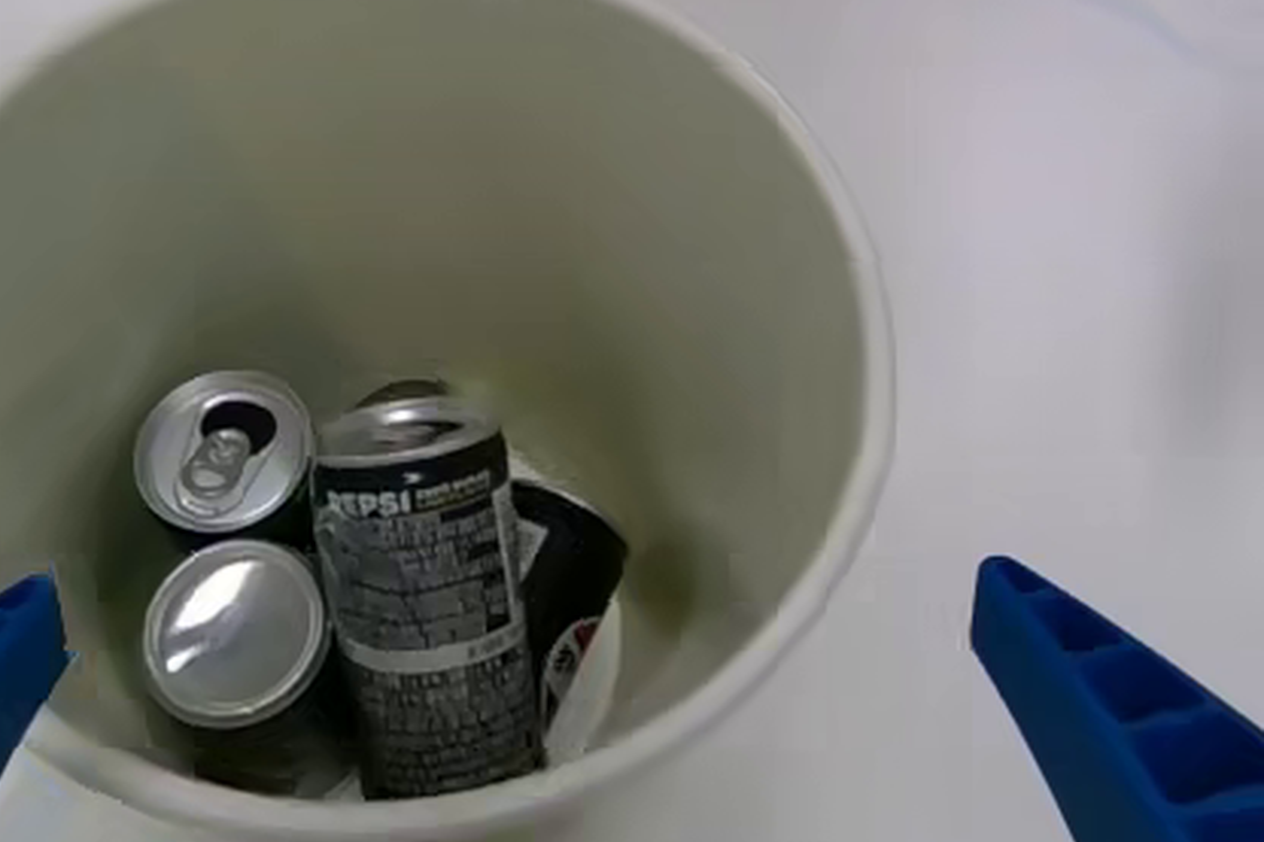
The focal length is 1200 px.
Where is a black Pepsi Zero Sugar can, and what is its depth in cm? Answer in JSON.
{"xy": [414, 527], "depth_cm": 28.5}
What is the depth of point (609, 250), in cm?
34.8
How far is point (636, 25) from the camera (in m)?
0.292
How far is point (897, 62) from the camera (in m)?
0.602
